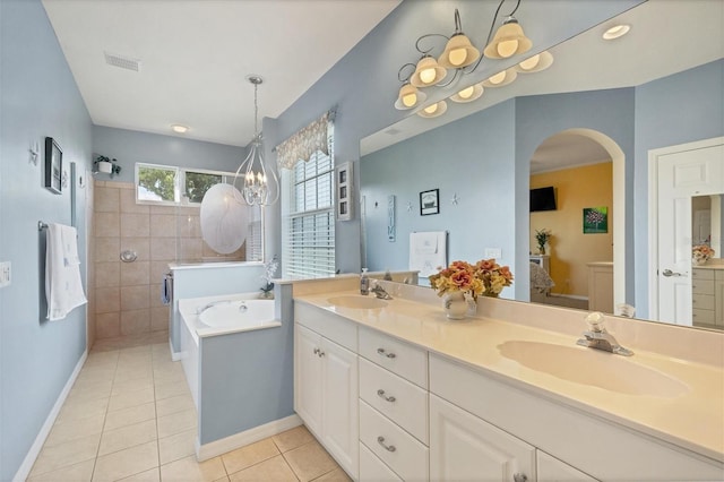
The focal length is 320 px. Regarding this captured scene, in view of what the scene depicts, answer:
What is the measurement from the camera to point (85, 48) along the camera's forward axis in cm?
251

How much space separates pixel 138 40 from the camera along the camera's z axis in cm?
242

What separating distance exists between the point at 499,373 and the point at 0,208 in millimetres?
2151

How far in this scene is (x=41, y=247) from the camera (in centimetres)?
205

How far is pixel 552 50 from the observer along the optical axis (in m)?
1.32

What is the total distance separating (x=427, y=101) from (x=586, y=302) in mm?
1339

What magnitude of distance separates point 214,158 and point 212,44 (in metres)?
2.66

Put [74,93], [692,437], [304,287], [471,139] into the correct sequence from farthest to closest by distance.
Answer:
[74,93] → [304,287] → [471,139] → [692,437]

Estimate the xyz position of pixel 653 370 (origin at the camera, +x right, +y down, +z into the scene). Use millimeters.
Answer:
(818, 364, 903)

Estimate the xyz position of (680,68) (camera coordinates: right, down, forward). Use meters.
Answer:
(1.02, -0.55, 1.03)

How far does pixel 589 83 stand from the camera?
4.09 feet

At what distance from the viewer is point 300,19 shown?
2215 mm

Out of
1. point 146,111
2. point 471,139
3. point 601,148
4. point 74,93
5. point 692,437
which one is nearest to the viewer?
point 692,437

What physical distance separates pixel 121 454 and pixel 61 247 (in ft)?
4.57

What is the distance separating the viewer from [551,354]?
1136mm

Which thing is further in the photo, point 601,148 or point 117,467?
point 117,467

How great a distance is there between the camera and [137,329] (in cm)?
432

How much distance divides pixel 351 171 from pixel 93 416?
8.56ft

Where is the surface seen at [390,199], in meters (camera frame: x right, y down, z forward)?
(0.20, -0.28, 2.17)

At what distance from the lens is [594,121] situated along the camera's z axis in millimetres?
1246

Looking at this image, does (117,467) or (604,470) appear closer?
(604,470)

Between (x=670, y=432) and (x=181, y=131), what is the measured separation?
5.18m

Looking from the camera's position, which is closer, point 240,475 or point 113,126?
point 240,475
